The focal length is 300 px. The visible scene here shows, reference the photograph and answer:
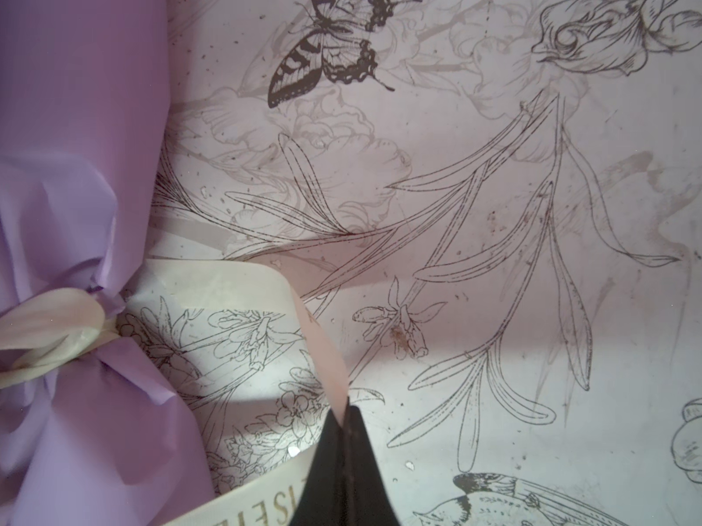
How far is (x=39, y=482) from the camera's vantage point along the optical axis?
109mm

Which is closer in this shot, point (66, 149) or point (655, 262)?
point (66, 149)

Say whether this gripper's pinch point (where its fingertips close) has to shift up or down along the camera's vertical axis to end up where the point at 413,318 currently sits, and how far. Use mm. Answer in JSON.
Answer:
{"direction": "up", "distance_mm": 22}

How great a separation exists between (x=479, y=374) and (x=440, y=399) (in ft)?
0.074

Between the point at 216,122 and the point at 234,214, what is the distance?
0.158ft

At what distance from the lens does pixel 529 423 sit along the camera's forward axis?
0.490 feet

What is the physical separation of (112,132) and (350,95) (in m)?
0.108

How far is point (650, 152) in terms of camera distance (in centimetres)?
14.6

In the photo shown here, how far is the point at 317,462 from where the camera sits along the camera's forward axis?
0.071 metres

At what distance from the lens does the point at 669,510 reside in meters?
0.146

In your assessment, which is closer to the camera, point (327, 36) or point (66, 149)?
point (66, 149)

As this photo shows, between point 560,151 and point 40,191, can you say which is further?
point 560,151

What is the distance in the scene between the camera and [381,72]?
0.153 metres

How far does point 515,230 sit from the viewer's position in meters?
0.150

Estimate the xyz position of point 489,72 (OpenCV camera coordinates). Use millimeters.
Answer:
(70, -90, 150)

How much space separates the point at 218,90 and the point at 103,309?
0.119m

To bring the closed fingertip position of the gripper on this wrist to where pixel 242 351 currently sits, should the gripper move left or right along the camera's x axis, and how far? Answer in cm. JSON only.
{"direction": "left", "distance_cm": 5.4}

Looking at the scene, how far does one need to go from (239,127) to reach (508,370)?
0.599 ft

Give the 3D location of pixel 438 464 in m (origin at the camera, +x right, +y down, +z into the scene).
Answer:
(0.043, 0.094, 0.152)

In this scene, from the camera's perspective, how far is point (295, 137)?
0.512 feet

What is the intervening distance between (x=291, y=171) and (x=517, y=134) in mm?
116

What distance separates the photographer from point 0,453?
0.405 ft

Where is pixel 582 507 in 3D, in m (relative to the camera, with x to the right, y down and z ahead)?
(0.110, 0.109, 0.148)

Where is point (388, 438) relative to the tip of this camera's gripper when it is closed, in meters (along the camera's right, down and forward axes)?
(0.023, 0.035, 0.058)

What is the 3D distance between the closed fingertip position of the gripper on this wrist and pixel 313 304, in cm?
6.8
